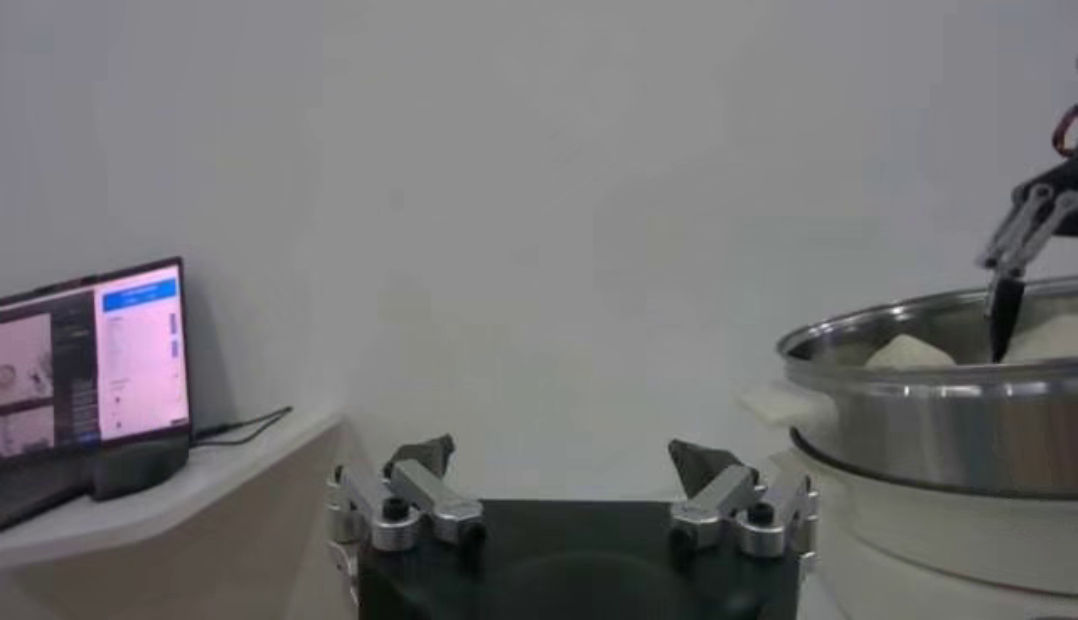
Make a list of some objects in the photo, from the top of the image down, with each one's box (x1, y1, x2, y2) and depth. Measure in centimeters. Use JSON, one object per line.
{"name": "black laptop", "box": [0, 258, 190, 529], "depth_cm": 75.9}
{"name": "stainless steel steamer pot", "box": [778, 278, 1078, 499], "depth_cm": 29.1}

